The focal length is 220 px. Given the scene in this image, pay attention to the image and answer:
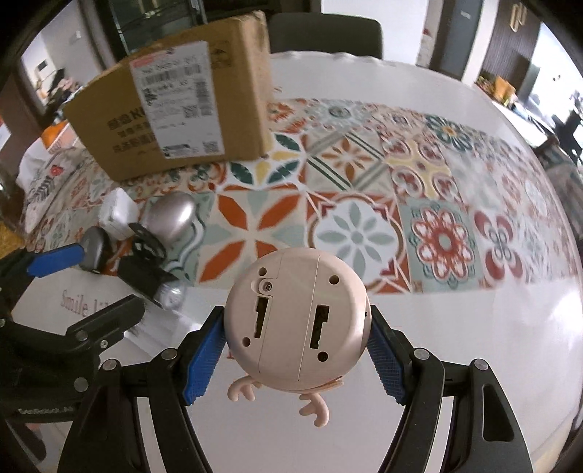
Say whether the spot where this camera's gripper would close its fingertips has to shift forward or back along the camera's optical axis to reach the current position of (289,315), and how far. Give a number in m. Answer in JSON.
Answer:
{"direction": "back", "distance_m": 0.037}

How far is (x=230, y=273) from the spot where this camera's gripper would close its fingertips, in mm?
79

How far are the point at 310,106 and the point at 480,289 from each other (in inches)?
12.52

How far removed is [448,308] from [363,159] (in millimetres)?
178

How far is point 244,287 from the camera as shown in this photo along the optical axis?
0.100m

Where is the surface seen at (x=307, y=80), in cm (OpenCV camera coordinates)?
(2.3, -31.5, 32.7)

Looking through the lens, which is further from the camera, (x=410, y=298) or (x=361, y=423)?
(x=410, y=298)

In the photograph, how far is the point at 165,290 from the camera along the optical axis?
0.496 ft

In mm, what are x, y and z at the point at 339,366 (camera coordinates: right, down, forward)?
(18, 47, 82)

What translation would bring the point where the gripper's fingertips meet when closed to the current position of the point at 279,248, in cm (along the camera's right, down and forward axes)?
(-1.4, -3.8, 6.0)

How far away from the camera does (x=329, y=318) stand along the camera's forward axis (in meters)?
0.089

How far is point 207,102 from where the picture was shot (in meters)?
0.159

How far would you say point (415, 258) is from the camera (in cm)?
18.0

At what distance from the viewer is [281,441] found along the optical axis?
126mm

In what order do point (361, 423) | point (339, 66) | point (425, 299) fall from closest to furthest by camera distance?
point (361, 423) < point (425, 299) < point (339, 66)

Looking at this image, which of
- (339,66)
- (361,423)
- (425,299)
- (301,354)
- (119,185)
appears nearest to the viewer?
(301,354)

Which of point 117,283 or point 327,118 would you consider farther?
point 327,118

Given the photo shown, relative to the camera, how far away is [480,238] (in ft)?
0.602

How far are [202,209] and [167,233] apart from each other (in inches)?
1.88

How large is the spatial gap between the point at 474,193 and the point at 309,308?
10.48 inches

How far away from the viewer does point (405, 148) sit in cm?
23.8

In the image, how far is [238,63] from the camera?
127mm

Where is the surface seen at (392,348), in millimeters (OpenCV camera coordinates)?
(38, 38, 75)

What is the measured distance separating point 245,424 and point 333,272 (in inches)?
5.56

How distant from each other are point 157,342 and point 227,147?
20.2 cm

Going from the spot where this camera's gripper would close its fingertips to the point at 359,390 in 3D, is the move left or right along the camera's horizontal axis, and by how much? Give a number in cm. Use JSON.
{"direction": "right", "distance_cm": 4.8}

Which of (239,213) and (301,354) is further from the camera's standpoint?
(239,213)
